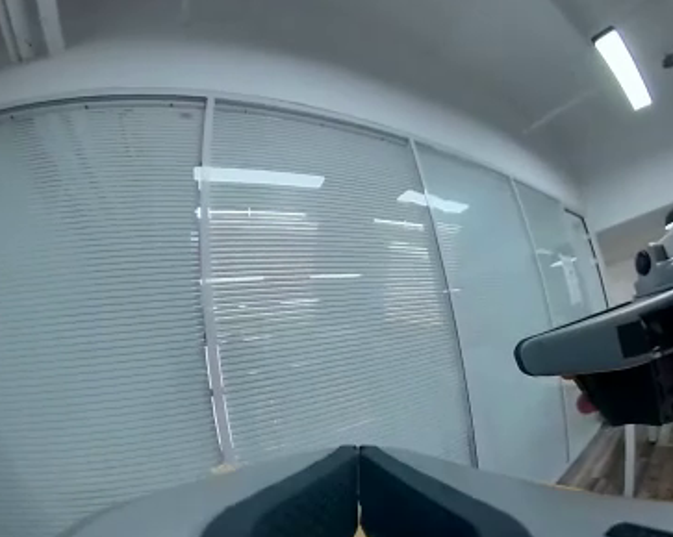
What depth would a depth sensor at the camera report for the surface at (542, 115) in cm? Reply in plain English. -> It's about 267 cm away.
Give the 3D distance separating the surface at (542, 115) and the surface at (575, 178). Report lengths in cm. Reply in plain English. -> About 113 cm.
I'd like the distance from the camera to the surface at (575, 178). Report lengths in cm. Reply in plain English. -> I'd say 310 cm.
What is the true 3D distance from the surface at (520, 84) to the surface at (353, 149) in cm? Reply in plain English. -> Estimated: 232 cm.
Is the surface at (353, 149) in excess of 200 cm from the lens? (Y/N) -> N.
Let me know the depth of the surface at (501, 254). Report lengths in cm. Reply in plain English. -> That's 169 cm.
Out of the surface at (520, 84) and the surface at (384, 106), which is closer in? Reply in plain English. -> The closer one is the surface at (384, 106).
